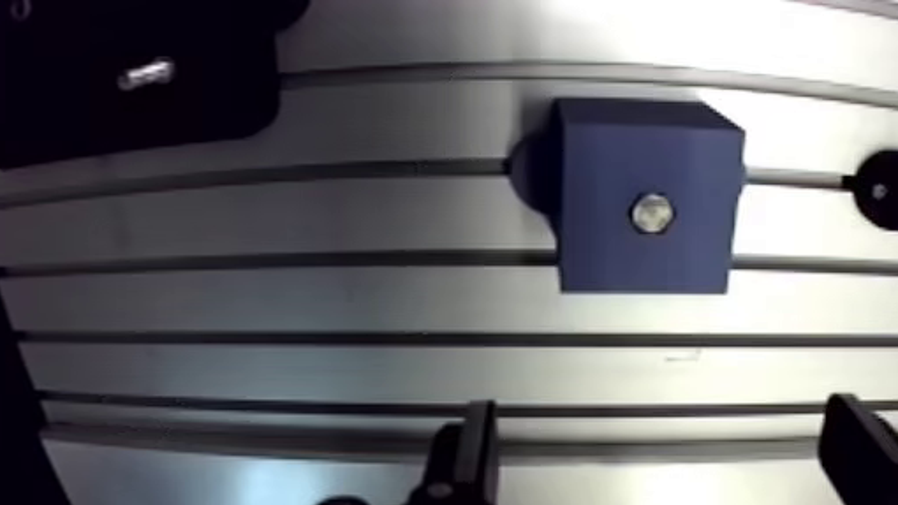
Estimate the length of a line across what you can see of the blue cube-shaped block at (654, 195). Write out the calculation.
Actual size ≈ 7.4 cm
Opposite edges: (561, 194), (737, 197)
Size in pixels = √((737 - 561)² + (197 - 194)²) = 176 px
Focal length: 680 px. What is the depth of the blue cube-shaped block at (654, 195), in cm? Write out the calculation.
Depth = focal length · actual size / size in pixels = 680 · 7.4 / 176 = 28.6 cm
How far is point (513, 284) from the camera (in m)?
0.367
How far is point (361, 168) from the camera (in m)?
0.338
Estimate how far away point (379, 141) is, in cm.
32.5
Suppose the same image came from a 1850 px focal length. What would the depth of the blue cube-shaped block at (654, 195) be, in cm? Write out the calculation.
Depth = focal length · actual size / size in pixels = 1850 · 7.4 / 176 = 77.8 cm
